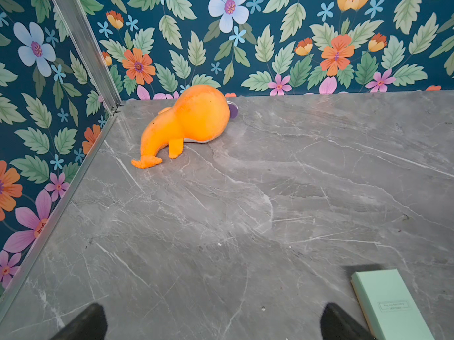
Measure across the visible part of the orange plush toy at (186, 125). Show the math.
Actual size ≈ 21.8 cm
Edge pixels: (137, 167), (223, 95)
Apparent size = √((223 - 137)² + (167 - 95)²) = 112 px
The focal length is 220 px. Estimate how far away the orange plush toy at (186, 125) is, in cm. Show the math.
Distance = focal length × actual size / apparent size = 220 × 21.8 / 112 = 42.8 cm
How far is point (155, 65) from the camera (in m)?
0.58
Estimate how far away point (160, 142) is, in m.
0.46
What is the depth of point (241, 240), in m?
0.35
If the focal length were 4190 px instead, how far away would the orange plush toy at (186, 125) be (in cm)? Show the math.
Distance = focal length × actual size / apparent size = 4190 × 21.8 / 112 = 815.6 cm
